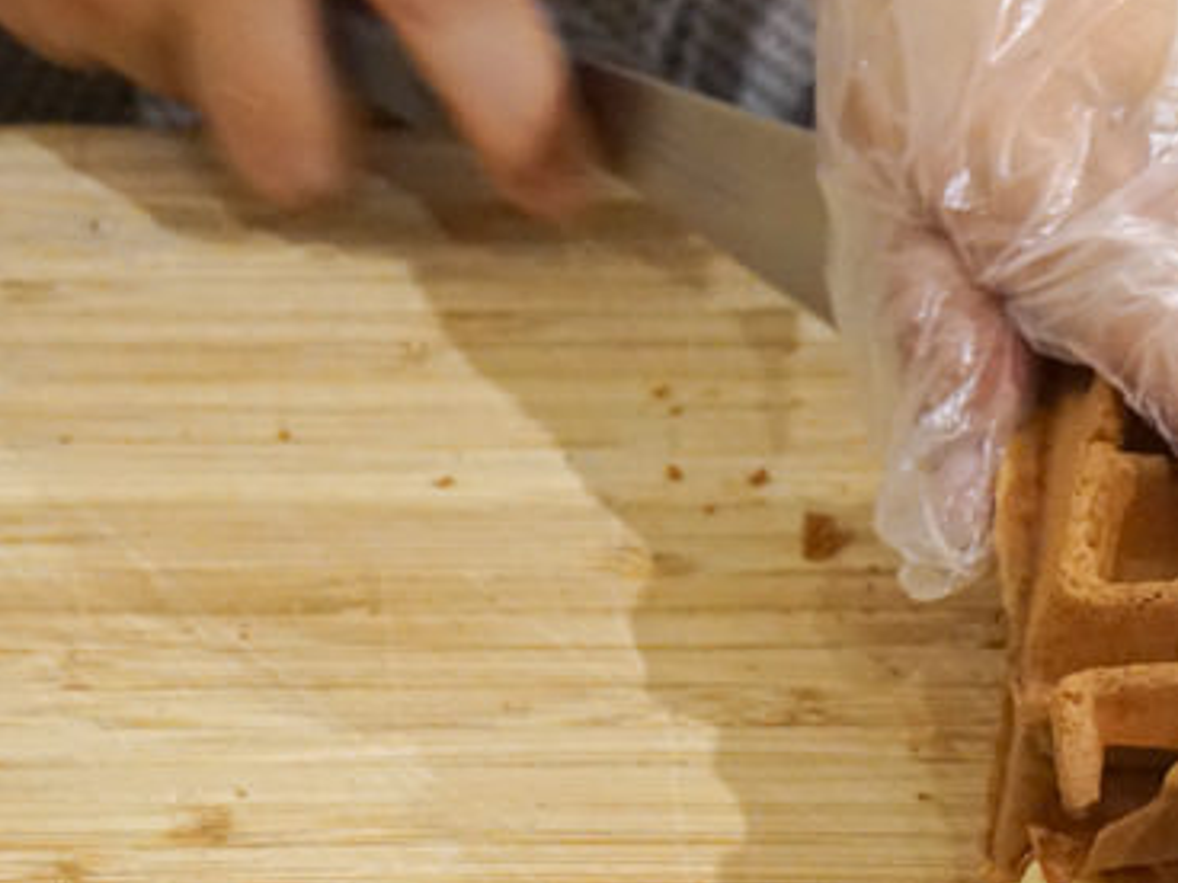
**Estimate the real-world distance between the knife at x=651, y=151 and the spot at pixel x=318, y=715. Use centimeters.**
The actual distance between the knife at x=651, y=151 and the spot at pixel x=318, y=715 is close to 12.4 cm.

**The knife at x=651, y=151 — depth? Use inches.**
The knife at x=651, y=151 has a depth from the camera of 29.0 in.

